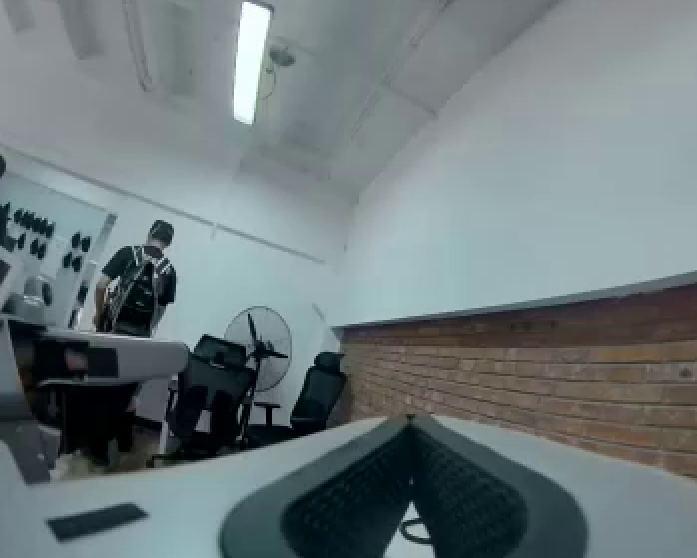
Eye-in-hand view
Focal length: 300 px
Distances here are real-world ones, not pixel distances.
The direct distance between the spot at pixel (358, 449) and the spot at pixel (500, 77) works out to 2.0 m.
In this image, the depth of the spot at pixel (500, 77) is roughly 1.4 m.
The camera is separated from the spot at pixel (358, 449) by 0.1 m.
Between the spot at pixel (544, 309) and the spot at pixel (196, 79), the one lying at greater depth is the spot at pixel (196, 79).
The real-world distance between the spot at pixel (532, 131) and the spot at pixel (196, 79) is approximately 3.3 m.
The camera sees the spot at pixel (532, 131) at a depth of 1.1 m.
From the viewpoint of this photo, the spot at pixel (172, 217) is 3.1 m away.
